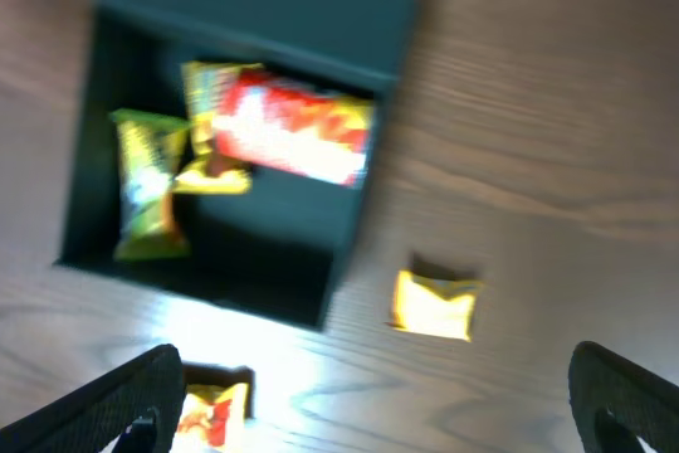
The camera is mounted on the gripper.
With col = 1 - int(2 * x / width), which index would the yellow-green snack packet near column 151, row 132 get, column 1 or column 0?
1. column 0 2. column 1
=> 2
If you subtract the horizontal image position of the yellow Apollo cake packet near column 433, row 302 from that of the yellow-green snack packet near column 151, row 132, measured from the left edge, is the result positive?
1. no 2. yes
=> 1
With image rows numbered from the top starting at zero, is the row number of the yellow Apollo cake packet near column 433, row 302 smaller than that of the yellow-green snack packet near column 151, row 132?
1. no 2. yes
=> 1
